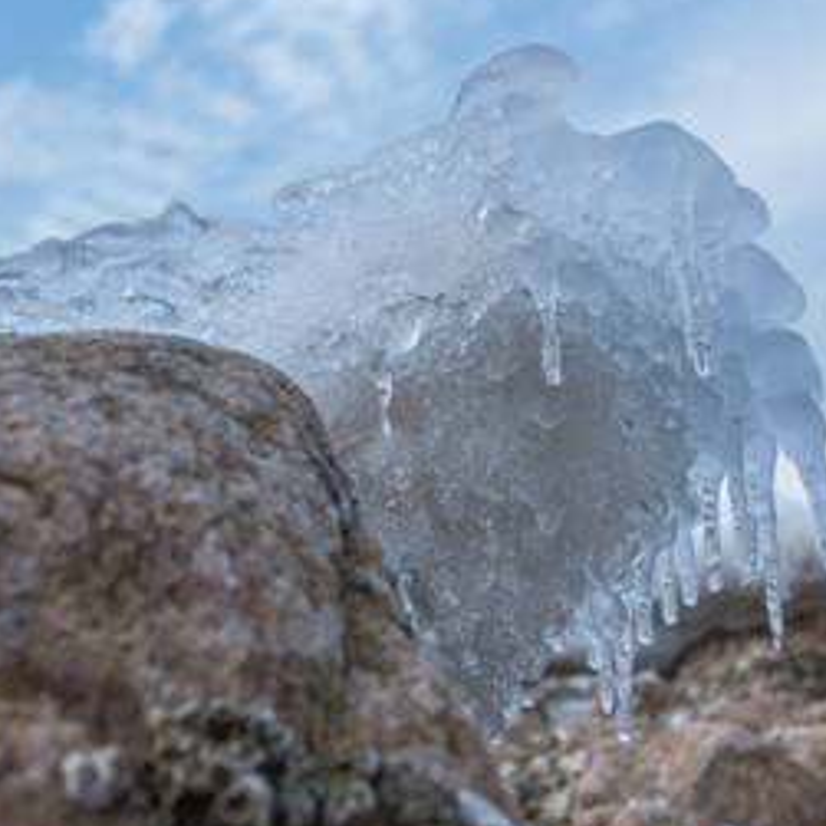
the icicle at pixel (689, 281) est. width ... 0.5 inches.
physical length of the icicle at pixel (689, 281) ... 3.2 inches.
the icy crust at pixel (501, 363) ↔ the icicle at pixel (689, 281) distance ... 3.6 inches.
